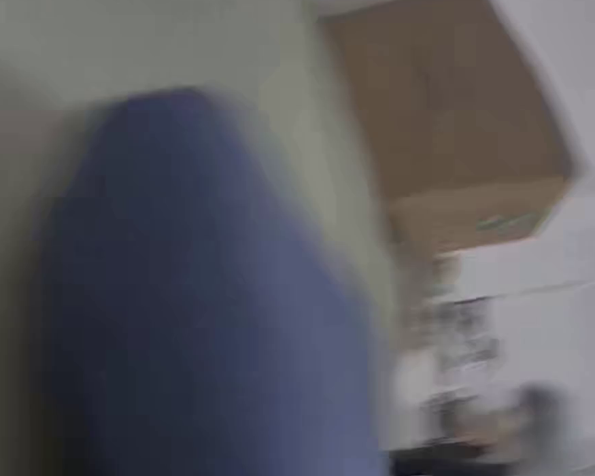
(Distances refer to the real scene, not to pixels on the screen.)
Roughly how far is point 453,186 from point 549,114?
0.292 metres

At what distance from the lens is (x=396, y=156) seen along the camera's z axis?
836 mm

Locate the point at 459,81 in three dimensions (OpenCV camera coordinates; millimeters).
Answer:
(372, -375, 823)

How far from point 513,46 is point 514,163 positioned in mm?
325

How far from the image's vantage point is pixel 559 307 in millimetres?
2348

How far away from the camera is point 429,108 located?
834 millimetres

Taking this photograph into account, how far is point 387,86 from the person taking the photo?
2.900ft

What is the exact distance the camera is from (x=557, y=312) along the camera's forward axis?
7.687 ft

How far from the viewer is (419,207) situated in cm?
85.1

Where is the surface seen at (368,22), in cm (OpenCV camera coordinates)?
(19.5, -58.5, 95.0)

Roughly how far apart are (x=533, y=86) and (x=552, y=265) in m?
2.049

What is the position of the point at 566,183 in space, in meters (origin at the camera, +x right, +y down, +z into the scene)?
(0.603, -0.156, 0.753)

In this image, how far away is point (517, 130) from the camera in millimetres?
751

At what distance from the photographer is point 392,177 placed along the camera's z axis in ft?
2.718

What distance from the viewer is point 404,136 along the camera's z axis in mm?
841
